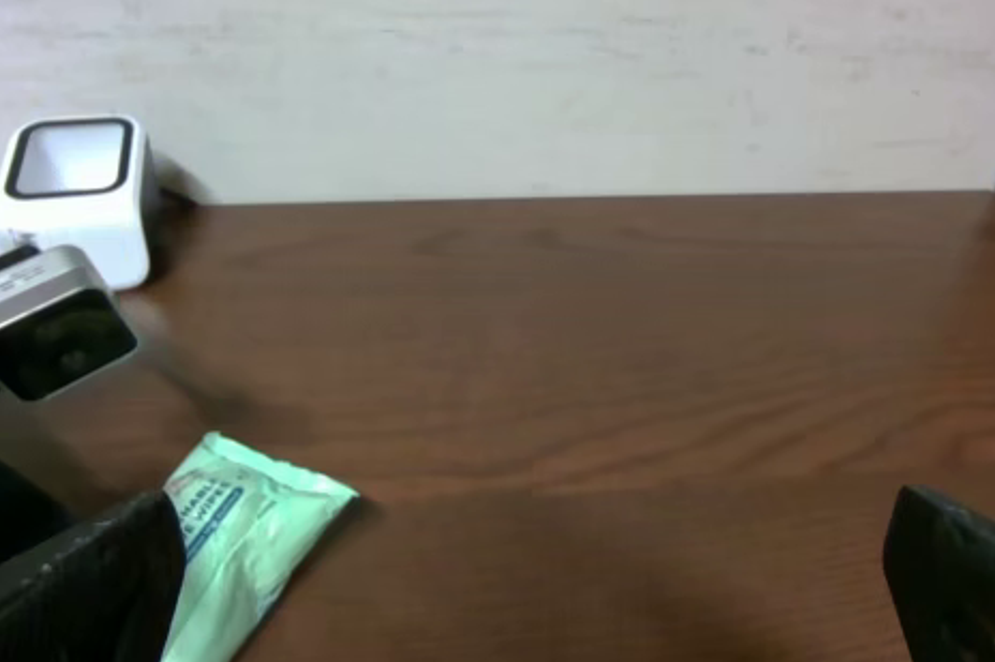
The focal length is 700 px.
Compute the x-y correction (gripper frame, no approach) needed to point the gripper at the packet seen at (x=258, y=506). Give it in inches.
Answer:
The gripper should go 4.2 inches left and 4.6 inches down.
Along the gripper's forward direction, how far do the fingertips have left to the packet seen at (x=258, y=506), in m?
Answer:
0.144 metres.
